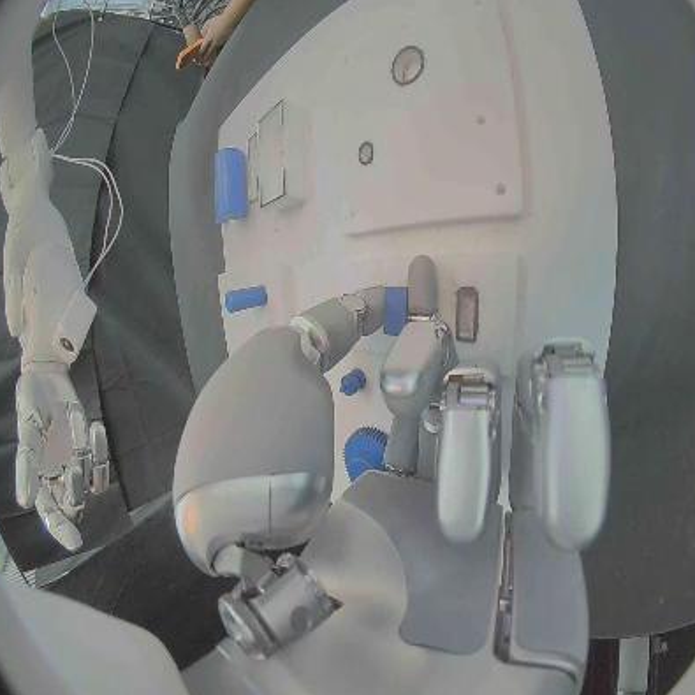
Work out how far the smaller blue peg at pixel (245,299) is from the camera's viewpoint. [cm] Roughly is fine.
21 cm
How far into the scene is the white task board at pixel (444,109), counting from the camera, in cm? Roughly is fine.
10 cm
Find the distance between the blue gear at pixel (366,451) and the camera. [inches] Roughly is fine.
7 in
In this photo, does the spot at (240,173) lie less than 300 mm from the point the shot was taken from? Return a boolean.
True
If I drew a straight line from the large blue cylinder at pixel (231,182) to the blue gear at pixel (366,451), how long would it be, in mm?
253 mm
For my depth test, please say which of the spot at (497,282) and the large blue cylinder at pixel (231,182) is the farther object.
The large blue cylinder at pixel (231,182)
